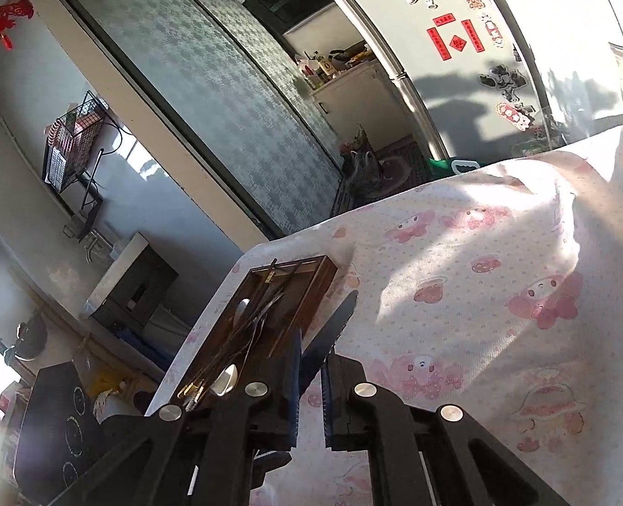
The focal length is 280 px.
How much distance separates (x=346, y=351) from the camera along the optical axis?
26.4cm

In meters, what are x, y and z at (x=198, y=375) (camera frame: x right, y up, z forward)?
(-0.156, -0.168, 0.337)

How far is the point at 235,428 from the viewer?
0.204ft

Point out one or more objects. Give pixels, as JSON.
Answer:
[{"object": "induction cooker", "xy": [60, 425]}]

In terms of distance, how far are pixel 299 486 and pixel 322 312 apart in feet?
0.65

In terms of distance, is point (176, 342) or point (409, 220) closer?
point (409, 220)

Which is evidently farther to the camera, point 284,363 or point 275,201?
point 275,201

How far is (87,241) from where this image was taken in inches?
39.27

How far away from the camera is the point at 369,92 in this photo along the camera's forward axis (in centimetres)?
175.8

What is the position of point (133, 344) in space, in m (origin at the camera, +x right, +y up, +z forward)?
(-0.780, -0.395, 0.999)

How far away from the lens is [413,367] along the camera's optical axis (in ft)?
0.68

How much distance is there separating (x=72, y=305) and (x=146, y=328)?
0.41 m

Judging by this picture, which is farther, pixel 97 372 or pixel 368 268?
pixel 97 372

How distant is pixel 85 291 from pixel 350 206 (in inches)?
61.54

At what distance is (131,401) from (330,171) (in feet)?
5.68

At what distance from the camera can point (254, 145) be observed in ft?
3.94

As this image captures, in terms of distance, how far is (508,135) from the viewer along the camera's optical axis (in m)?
0.62

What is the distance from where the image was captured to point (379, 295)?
29.4 cm
